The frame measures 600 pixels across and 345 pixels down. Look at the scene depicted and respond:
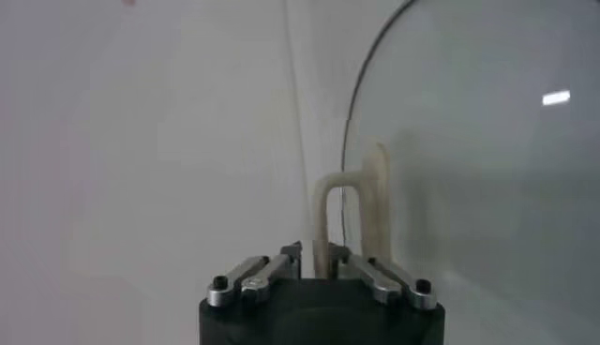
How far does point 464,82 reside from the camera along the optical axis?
7.36 inches

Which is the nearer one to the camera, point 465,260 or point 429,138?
point 465,260

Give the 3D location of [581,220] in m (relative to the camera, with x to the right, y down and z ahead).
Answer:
(0.122, 0.019, 0.133)

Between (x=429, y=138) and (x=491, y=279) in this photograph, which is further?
(x=429, y=138)

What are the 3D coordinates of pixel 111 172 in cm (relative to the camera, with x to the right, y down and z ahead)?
(-30.8, -0.8, 50.1)

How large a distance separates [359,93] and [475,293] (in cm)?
21.8

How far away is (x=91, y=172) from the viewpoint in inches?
19.51

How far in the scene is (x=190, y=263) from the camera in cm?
52.5

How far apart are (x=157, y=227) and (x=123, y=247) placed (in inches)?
2.45

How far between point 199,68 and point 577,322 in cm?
54.9

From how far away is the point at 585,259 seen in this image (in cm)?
13.4

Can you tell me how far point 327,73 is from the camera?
424mm

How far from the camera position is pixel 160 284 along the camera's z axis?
0.516 meters

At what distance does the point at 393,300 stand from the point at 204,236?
1.417 ft

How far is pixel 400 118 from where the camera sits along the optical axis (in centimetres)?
26.0

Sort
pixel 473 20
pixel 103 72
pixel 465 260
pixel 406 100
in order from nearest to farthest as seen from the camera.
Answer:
1. pixel 473 20
2. pixel 465 260
3. pixel 406 100
4. pixel 103 72

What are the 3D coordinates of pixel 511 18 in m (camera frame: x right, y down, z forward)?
(0.104, -0.079, 0.151)

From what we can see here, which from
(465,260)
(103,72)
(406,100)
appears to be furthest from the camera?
(103,72)

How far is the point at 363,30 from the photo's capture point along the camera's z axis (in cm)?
30.4

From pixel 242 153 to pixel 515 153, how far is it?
17.19 inches

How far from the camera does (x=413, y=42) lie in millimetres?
228

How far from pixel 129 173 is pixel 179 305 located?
0.772 feet

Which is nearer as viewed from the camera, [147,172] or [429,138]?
[429,138]
